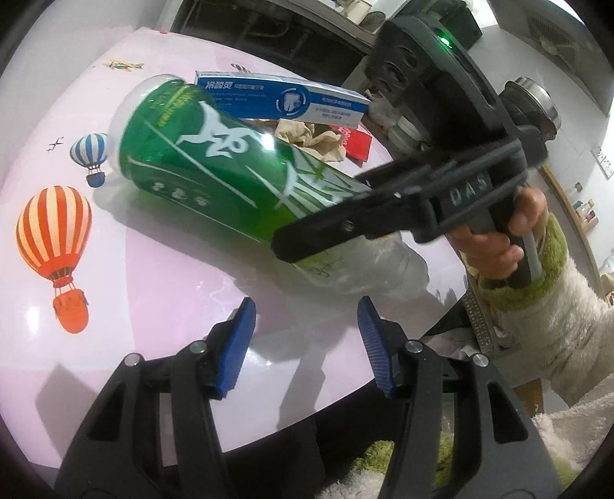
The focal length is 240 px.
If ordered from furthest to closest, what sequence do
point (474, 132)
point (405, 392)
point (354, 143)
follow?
point (354, 143) > point (474, 132) > point (405, 392)

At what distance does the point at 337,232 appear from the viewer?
0.097 m

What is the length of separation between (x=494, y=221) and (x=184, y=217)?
0.209m

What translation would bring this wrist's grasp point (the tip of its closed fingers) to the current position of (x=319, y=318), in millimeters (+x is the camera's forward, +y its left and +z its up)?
(20, -7, -14)

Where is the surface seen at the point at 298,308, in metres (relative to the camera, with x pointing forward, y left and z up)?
(0.147, 0.006, -0.041)

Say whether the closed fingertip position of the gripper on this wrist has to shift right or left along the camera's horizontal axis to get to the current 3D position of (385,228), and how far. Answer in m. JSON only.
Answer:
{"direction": "right", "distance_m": 0.031}

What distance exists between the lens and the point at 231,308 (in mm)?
123

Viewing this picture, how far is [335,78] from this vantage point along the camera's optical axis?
53.09 inches

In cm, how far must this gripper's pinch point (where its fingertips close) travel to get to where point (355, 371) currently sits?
6.0

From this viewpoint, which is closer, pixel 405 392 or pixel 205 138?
pixel 405 392

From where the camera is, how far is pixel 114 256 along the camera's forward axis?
0.097m

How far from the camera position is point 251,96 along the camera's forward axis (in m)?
0.191

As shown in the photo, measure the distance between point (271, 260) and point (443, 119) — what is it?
141 millimetres

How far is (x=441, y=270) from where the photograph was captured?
0.971 feet

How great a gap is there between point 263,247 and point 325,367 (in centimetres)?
8.9

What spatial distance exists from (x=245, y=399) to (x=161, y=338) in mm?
52

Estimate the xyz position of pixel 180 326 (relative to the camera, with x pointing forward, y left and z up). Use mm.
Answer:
(102, 65, -42)

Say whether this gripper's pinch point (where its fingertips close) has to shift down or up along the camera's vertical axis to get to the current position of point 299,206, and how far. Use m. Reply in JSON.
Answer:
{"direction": "up", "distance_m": 0.054}

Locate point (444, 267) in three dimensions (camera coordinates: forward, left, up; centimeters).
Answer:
(30.7, -20.0, -3.4)

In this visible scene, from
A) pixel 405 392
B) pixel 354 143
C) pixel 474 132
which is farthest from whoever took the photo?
pixel 354 143

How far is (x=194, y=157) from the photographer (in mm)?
99

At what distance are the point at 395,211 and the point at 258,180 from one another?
6.5 cm

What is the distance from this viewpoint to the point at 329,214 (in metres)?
0.097

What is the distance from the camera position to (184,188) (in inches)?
4.31

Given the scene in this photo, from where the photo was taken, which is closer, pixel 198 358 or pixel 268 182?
pixel 198 358

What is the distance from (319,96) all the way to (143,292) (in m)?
0.245
